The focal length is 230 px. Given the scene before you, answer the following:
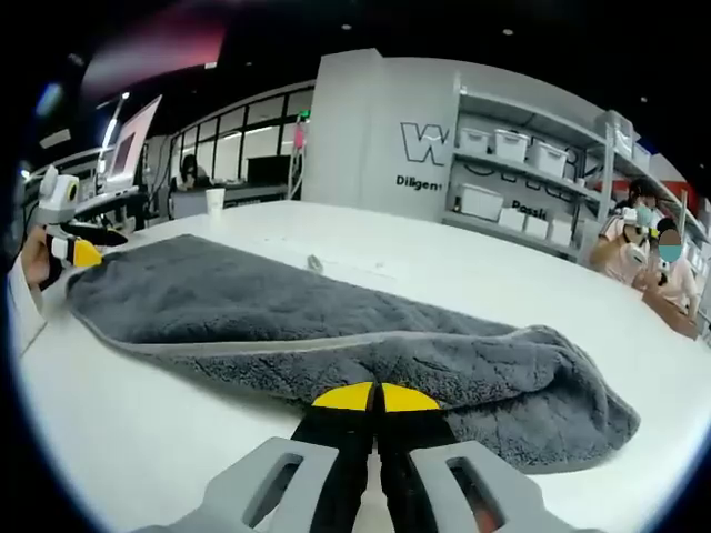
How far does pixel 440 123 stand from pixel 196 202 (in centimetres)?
276.2

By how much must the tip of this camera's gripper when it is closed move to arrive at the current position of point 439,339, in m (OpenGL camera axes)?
(0.036, 0.014, -0.020)

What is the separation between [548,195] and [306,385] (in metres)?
2.810

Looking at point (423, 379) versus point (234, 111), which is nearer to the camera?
point (423, 379)

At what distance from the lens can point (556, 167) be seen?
51.95 inches

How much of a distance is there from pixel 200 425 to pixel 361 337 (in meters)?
0.116

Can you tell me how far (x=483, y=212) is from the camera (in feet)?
6.268

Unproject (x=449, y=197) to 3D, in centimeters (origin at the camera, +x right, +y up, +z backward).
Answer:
(84.8, 83.5, -226.1)

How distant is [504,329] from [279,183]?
2.952m

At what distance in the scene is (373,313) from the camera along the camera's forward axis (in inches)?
8.78

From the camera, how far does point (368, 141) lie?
236.7 centimetres

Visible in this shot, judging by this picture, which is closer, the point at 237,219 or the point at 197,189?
the point at 237,219

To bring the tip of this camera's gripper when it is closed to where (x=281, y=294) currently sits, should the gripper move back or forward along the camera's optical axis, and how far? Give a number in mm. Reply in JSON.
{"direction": "forward", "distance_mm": 106}

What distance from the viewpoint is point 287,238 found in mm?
443

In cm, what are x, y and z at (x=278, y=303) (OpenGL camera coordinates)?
(-8.7, -2.6, -21.6)

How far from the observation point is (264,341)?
0.133 meters

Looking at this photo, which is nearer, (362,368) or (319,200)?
(362,368)

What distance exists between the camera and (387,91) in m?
2.073

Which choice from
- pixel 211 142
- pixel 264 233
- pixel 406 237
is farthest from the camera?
pixel 211 142

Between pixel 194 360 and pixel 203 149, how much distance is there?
6.113 m

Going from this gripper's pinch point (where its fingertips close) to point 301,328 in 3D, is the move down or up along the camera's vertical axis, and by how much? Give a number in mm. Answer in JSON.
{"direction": "up", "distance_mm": 22}

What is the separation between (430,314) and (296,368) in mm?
154

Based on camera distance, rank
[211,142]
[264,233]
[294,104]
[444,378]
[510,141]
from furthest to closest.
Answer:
1. [211,142]
2. [294,104]
3. [510,141]
4. [264,233]
5. [444,378]

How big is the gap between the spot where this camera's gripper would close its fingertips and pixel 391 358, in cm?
0.9

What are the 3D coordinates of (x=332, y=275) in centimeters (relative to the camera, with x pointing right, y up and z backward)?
(-4.6, 0.1, -30.4)

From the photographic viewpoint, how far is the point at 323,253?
37.9 cm

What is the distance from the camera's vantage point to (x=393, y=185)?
2486 mm
